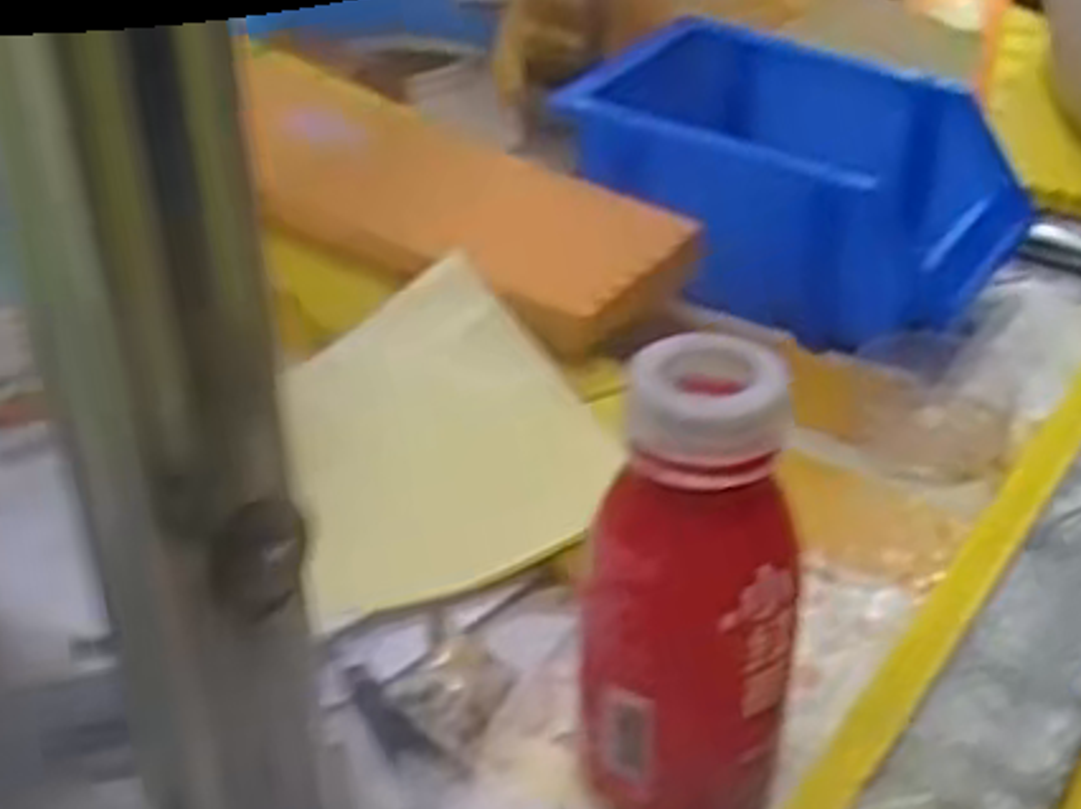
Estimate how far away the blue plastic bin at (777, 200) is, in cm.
66.8
